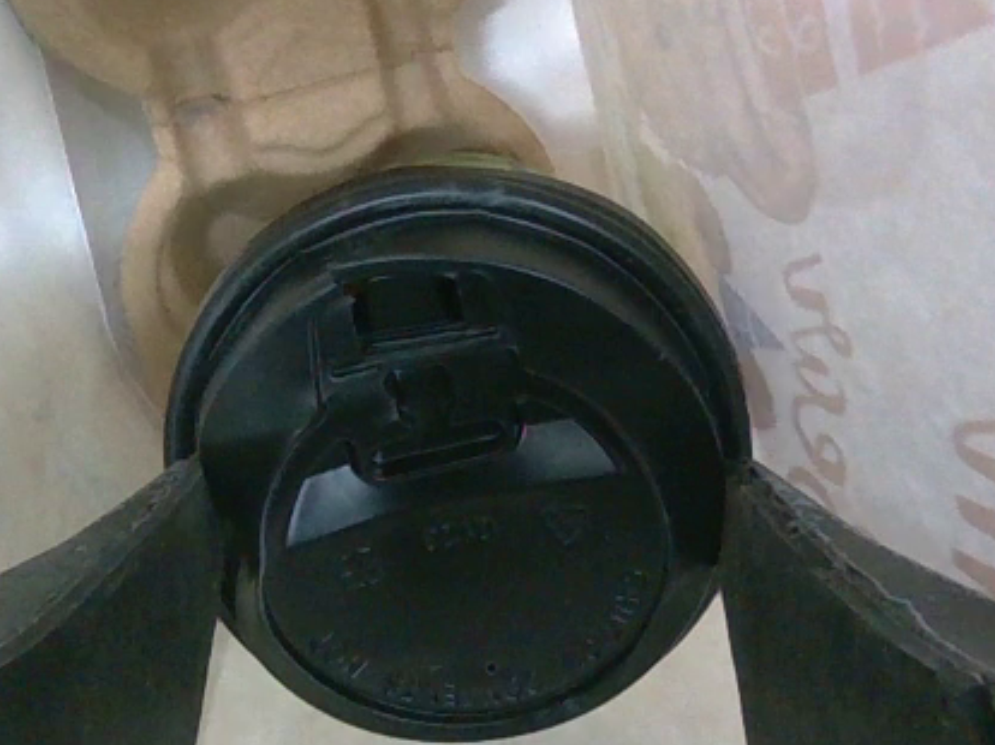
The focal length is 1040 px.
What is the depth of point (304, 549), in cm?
13.9
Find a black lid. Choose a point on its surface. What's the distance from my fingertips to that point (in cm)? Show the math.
Where the fingertips would meet: pixel (471, 481), depth ~ 15.0 cm
Black lid: pixel (455, 395), depth ~ 13.7 cm
Ahead = object depth - fingertip depth = 13.7 - 15.0 = -1.3 cm
Right of the fingertips ~ -0.2 cm
Down from the fingertips ~ -1.3 cm
Total distance = sqrt(ahead**2 + right**2 + down**2) = sqrt((-1.3)**2 + (-0.2)**2 + (-1.3)**2) = 1.8 cm
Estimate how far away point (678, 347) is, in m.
0.141
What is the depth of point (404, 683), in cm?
14.7
